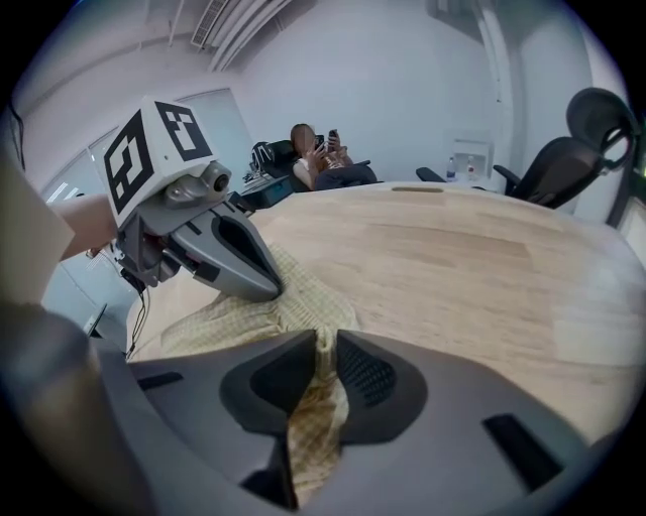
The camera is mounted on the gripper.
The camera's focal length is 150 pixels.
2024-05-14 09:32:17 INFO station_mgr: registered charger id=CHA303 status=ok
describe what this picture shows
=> Two grey grippers, one with black-and-white markers on it, hold a yellowish checked cloth over a light wooden table, with a seated person and office chairs in the background.
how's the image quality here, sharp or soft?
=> A bit soft, with fisheye distortion
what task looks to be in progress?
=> Handling or folding a cloth
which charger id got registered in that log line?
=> The registered charger id is CHA303.
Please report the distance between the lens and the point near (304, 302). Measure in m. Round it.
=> about 0.15 m
